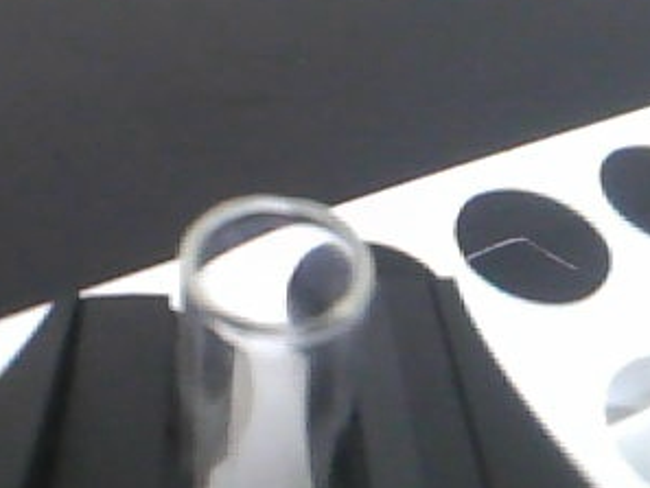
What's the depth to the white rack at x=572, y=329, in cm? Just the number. 16.8
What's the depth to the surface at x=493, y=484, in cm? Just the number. 8.5
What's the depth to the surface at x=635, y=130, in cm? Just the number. 20.0
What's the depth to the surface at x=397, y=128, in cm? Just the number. 33.8
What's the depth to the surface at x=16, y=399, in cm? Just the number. 9.1
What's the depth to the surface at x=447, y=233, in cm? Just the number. 17.7
